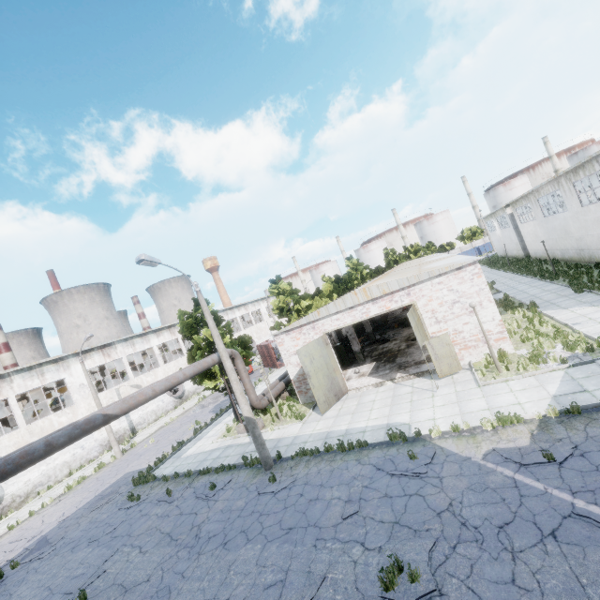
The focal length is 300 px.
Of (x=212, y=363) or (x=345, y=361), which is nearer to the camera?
(x=212, y=363)

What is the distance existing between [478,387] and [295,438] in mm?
8929

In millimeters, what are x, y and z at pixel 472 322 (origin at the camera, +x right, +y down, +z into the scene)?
(8941, 1187, 15508)

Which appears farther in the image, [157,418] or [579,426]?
[157,418]

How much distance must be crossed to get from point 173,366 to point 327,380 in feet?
88.8

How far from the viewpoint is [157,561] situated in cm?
1029

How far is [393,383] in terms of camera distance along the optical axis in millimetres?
17234

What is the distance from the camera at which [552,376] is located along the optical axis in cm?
1170

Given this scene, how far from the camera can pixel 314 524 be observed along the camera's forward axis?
907cm

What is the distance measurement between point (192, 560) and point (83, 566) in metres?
5.73

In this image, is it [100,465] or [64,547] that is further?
[100,465]

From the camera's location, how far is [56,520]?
17172 mm

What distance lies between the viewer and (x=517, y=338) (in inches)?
648

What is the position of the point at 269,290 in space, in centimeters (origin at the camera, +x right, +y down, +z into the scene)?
(-342, -111, 3369)

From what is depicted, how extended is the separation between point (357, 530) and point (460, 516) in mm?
2709

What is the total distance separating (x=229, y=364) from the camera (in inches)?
526

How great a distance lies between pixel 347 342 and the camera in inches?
1099

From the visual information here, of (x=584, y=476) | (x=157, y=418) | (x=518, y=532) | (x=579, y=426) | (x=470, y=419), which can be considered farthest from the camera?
(x=157, y=418)

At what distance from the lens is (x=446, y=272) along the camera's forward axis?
615 inches

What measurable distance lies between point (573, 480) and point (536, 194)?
108ft

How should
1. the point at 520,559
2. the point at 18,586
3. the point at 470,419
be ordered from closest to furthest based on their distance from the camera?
the point at 520,559, the point at 470,419, the point at 18,586

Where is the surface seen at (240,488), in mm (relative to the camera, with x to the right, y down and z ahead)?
(-2521, 7999, 12703)

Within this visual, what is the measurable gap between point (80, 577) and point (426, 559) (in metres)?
12.7
